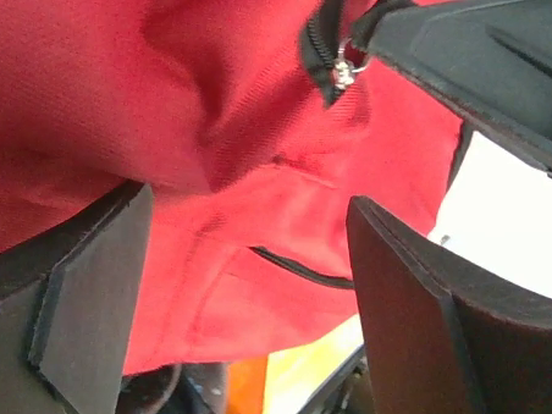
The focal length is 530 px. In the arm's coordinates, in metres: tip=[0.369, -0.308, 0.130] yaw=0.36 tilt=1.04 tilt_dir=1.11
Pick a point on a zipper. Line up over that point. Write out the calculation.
Zipper: pixel (338, 282)
Where the gripper would land: (202, 186)
Gap right in the picture: about 0.085 m
Gap up in the picture: about -0.069 m
Picture right, in the arm's axes = (cos(yaw), sin(yaw)) = (cos(0.36), sin(0.36)) = (0.936, 0.352)
Picture up, in the arm's axes = (-sin(yaw), cos(yaw)) = (-0.352, 0.936)
Move = gap right * picture right + gap up * picture up = 0.085 * (0.936, 0.352) + (-0.069) * (-0.352, 0.936) = (0.104, -0.035) m
Target = tip + move = (0.369, -0.308) + (0.104, -0.035) = (0.473, -0.343) m
Distance to move = sqrt(0.104^2 + (-0.035)^2) = 0.110 m
Lined up already (within 0.02 m)? 0.110 >= 0.02, so no
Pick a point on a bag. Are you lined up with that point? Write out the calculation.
Bag: pixel (22, 4)
Where the gripper would land: (202, 186)
Gap right in the picture: about -0.053 m
Gap up in the picture: about 0.053 m
Picture right, in the arm's axes = (cos(yaw), sin(yaw)) = (cos(0.36), sin(0.36)) = (0.936, 0.352)
Picture up, in the arm's axes = (-sin(yaw), cos(yaw)) = (-0.352, 0.936)
Move = gap right * picture right + gap up * picture up = -0.053 * (0.936, 0.352) + 0.053 * (-0.352, 0.936) = (-0.068, 0.031) m
Target = tip + move = (0.369, -0.308) + (-0.068, 0.031) = (0.301, -0.277) m
Distance to move = sqrt((-0.068)^2 + 0.031^2) = 0.075 m
Lined up (within 0.02 m)? 0.075 >= 0.02, so no
